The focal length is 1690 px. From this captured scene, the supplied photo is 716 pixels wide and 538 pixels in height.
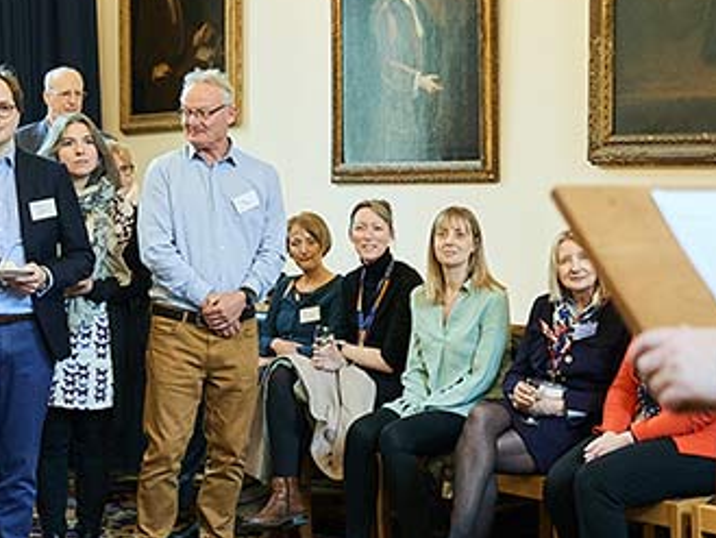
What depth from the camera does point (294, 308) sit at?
24.2 ft

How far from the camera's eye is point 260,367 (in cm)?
688

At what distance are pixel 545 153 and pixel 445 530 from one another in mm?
2391

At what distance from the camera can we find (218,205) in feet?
20.3

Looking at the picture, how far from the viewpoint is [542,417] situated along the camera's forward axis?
6.16m

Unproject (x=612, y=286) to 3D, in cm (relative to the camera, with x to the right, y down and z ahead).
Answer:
(33, 2, 226)

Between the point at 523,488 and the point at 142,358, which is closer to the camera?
the point at 523,488

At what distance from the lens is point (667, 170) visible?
7.81 metres

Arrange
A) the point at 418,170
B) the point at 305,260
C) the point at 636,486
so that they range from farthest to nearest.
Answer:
1. the point at 418,170
2. the point at 305,260
3. the point at 636,486

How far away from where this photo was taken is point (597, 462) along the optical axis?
18.8 feet

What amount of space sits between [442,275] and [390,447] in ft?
2.28

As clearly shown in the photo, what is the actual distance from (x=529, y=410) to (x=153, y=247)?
148 centimetres

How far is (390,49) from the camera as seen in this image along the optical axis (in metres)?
9.18

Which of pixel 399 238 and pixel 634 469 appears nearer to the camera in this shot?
pixel 634 469

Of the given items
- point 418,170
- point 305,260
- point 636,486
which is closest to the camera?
point 636,486

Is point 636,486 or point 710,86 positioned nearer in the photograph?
point 636,486

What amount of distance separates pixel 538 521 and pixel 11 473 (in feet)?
7.27

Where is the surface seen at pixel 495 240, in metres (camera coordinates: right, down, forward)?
(0.70, -0.15, 8.71)

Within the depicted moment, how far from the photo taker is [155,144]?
11.1 m

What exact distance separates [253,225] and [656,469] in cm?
168

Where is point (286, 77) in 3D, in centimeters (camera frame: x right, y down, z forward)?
(-43, -113, 994)

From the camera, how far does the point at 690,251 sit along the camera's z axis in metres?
2.35

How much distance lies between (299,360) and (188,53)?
13.4ft
